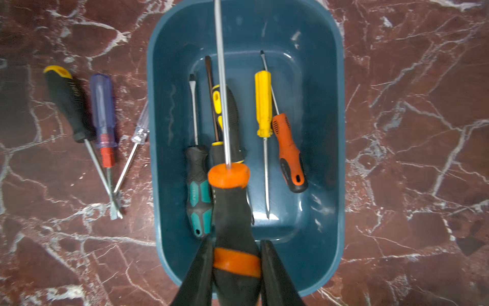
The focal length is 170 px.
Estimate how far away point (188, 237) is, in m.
0.191
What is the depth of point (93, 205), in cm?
22.5
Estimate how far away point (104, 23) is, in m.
0.214
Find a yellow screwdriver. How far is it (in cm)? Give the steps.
Location: (262, 77)
Opposite edges: (262, 71), (268, 218)
Size in the image = √((268 - 262)² + (218 - 71)²) = 147 px
True size ≈ 16.1 cm
Depth = focal length × true size / size in the image = 170 × 16.1 / 147 = 18.6 cm
